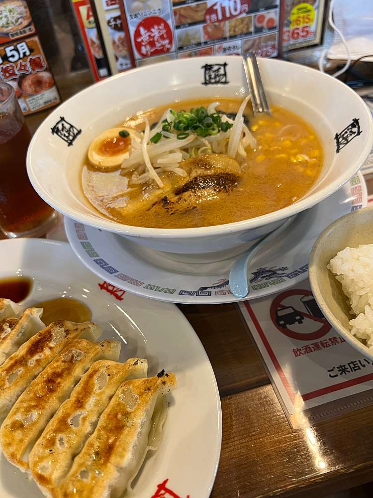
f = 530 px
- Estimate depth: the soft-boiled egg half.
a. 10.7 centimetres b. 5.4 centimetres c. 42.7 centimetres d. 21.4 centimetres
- c. 42.7 centimetres
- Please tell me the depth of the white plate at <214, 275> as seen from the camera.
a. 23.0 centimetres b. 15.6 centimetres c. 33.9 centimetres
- c. 33.9 centimetres
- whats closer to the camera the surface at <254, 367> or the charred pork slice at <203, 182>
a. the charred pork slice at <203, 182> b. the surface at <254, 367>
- b. the surface at <254, 367>
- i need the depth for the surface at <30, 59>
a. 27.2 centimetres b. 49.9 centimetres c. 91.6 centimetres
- b. 49.9 centimetres
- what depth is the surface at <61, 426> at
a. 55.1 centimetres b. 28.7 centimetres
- b. 28.7 centimetres
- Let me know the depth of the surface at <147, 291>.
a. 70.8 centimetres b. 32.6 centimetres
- b. 32.6 centimetres
